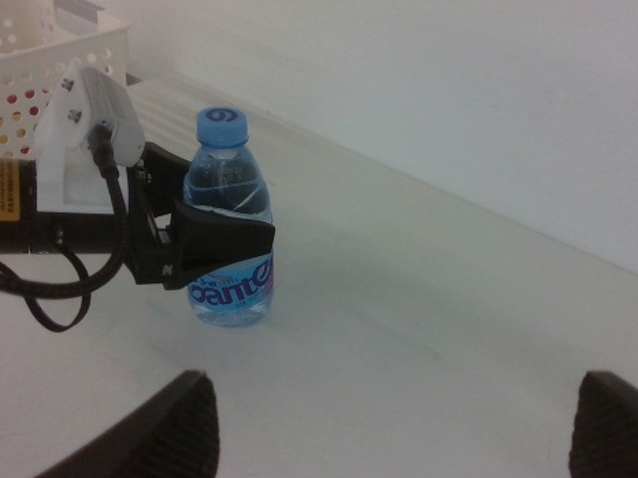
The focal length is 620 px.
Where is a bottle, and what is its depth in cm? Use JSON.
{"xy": [225, 185], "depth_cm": 39.9}
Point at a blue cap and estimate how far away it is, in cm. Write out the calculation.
Position in the image: (222, 123)
Opposite edges: (197, 127), (247, 127)
Size in the image = 247 - 197 = 50 px
Physical size: about 3.0 cm
Distance from the camera = focal length * physical size / size in the image = 620 * 3.0 / 50 = 37.2 cm
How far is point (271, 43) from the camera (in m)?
0.734
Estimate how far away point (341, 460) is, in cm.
40.0
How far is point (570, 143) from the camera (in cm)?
57.2
